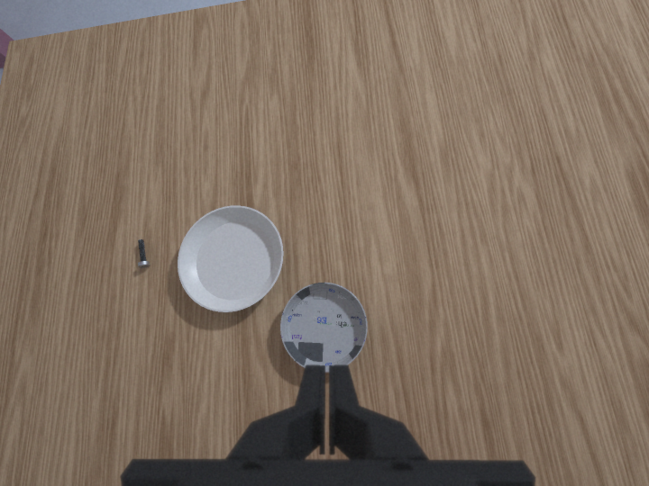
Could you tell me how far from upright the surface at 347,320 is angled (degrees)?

90

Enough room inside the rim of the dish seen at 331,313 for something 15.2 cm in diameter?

no

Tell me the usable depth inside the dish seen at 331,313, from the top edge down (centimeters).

1.2

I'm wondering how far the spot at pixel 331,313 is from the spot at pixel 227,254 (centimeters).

12.6

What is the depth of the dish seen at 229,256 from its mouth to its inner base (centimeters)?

1.4

